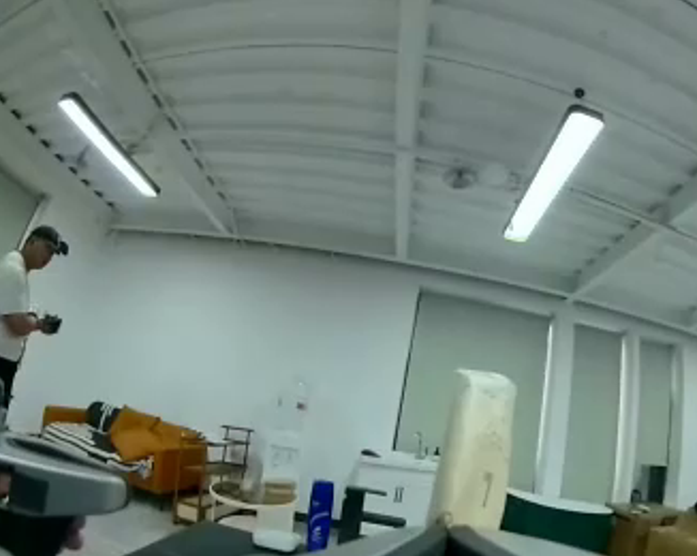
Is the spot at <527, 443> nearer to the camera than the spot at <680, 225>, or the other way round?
the spot at <680, 225>
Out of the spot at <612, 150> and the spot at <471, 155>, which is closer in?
The closer one is the spot at <612, 150>.
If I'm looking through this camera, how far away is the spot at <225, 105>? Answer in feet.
I'd say 8.0 feet.
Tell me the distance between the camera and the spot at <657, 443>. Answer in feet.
I'd say 7.7 feet.
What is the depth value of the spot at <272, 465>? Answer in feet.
It's about 8.1 feet away.
